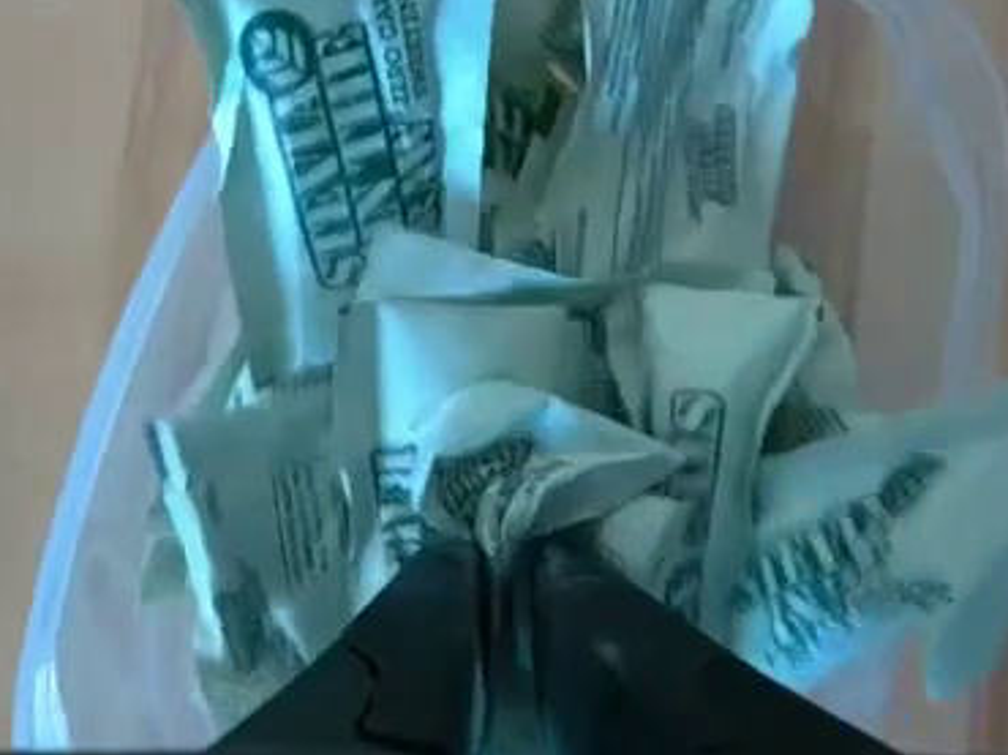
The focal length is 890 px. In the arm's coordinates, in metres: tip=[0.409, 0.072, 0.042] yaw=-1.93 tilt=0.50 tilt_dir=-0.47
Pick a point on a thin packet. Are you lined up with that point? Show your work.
Thin packet: at (336, 12)
Spot straight below the gripper: (478, 577)
Gap right in the picture ≈ -0.022 m
Gap up in the picture ≈ 0.058 m
Picture right, in the arm's axes = (cos(yaw), sin(yaw)) = (cos(-1.93), sin(-1.93)) = (-0.352, -0.936)
Picture up, in the arm's axes = (-sin(yaw), cos(yaw)) = (0.936, -0.352)
Move = gap right · picture right + gap up · picture up = -0.022 · (-0.352, -0.936) + 0.058 · (0.936, -0.352) = (0.062, 0.000) m
Goal = tip + move = (0.409, 0.072) + (0.062, 0.000) = (0.471, 0.072) m
Distance to move = √(0.062² + 0.000²) = 0.062 m
Lined up (within 0.02 m)? 0.062 ≥ 0.02, so no
